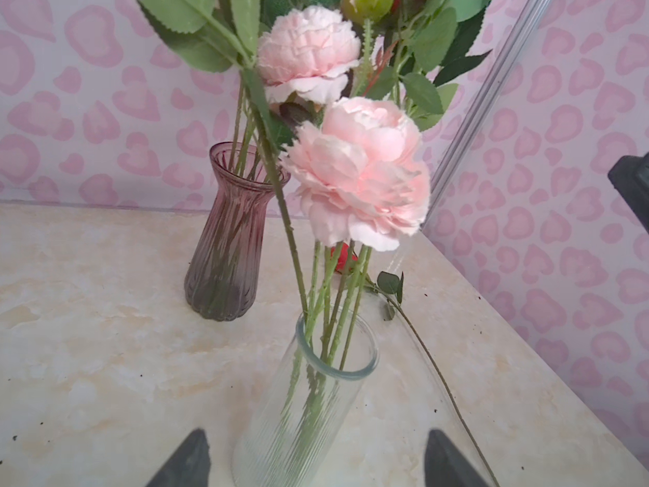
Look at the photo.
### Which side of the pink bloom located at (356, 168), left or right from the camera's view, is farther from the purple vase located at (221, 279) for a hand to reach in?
Right.

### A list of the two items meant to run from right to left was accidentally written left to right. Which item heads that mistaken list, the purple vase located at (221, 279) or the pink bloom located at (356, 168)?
The purple vase.

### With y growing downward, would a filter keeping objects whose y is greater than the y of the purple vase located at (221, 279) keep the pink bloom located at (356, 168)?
No.

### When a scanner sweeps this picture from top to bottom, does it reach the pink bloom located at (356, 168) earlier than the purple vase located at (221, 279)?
Yes.

